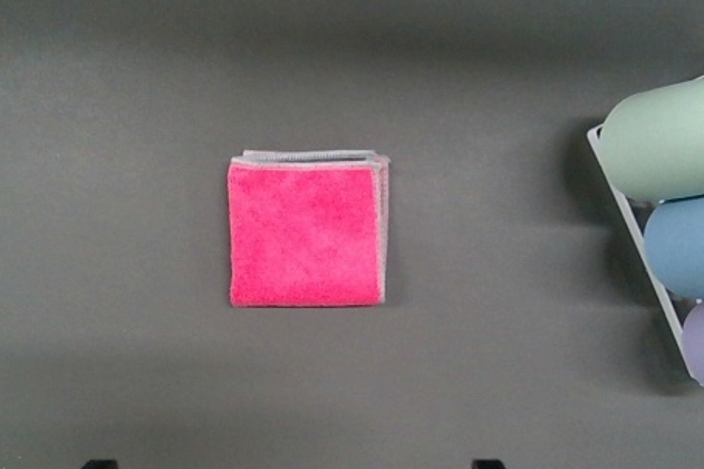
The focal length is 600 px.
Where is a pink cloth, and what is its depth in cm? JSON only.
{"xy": [304, 232], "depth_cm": 46.2}
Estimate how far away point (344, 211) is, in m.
0.461
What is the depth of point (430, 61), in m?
0.467
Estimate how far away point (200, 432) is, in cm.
49.5
